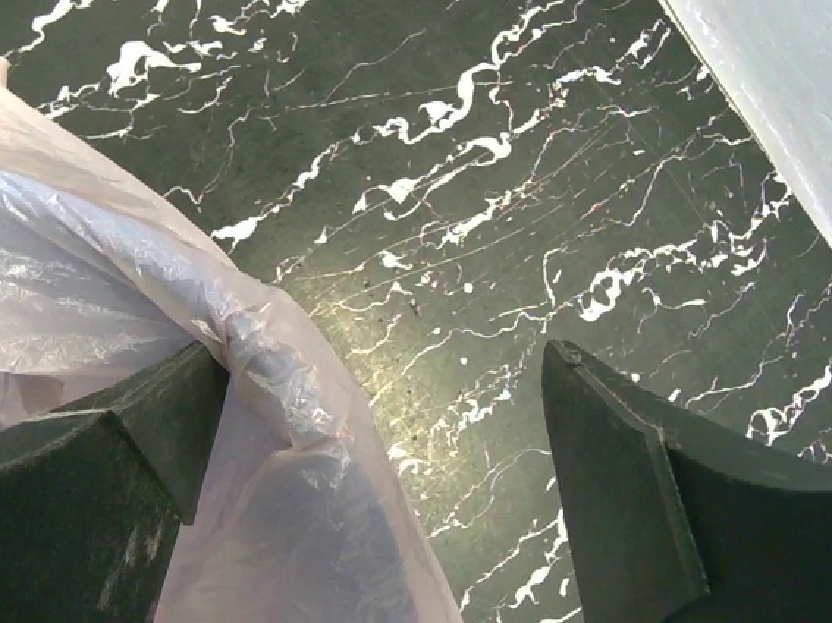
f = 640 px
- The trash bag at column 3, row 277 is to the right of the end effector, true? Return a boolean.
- false
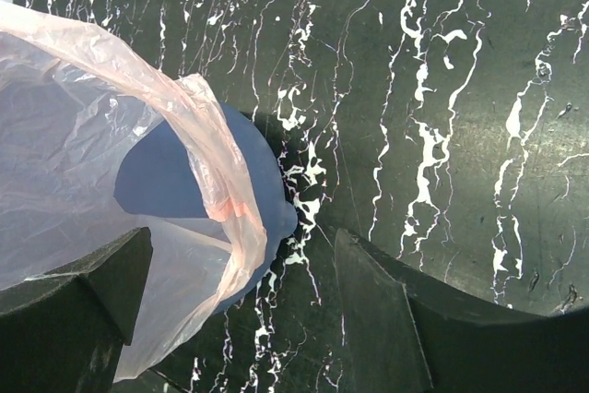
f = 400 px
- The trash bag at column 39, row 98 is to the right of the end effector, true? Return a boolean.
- false
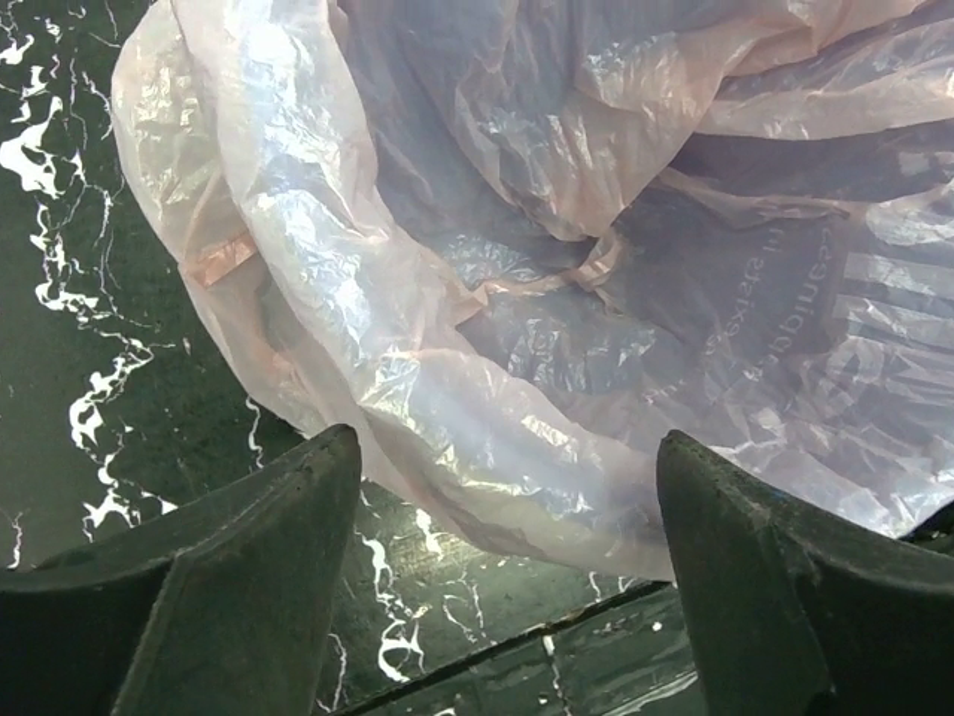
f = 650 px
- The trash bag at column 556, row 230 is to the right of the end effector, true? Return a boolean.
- true
